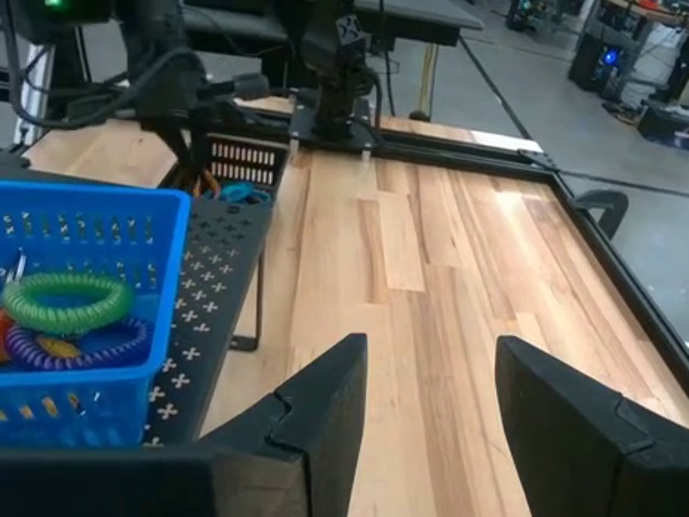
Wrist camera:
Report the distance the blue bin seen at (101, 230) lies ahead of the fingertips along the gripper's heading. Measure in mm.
Roughly 122 millimetres.
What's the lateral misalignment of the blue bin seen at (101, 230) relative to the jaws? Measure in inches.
Just about 5.9 inches left.
